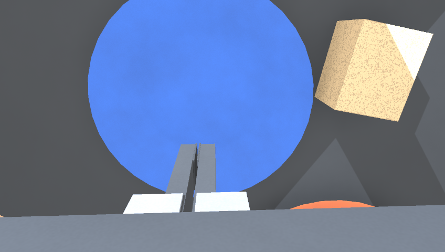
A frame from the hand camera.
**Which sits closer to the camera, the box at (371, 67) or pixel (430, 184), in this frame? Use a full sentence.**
Comparing the box at (371, 67) and pixel (430, 184), the smaller distance from the camera belongs to the box at (371, 67).

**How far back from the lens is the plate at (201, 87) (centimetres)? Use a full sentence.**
The image puts the plate at (201, 87) at a depth of 28.0 centimeters.

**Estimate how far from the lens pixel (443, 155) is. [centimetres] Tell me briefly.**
The depth of pixel (443, 155) is 31.6 centimeters.

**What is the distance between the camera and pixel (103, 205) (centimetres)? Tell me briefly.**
Measured from the camera, pixel (103, 205) is 32.3 centimeters away.

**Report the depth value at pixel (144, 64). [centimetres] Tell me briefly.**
Measured from the camera, pixel (144, 64) is 27.0 centimeters away.

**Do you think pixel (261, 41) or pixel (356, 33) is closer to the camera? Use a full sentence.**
Of pixel (261, 41) and pixel (356, 33), the one in front from the camera's view is pixel (356, 33).

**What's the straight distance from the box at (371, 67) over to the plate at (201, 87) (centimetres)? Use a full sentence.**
From the box at (371, 67) to the plate at (201, 87) it is 14.9 centimeters.

